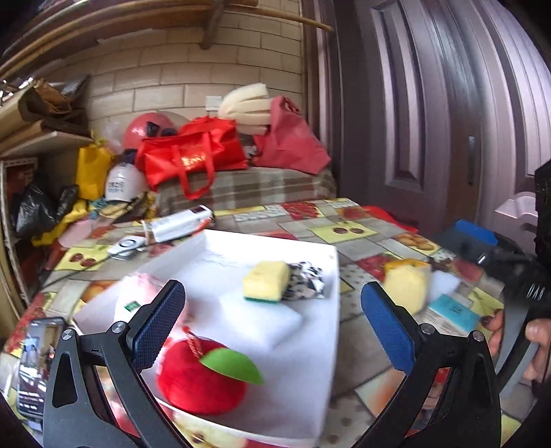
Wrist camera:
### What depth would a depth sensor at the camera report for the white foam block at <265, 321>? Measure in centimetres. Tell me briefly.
The range from the camera to the white foam block at <265, 321> is 20.2 centimeters.

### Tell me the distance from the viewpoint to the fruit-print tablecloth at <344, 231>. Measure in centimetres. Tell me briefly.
In this image, the depth of the fruit-print tablecloth at <344, 231> is roughly 51.6 centimeters.

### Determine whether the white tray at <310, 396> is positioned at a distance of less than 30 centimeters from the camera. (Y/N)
Y

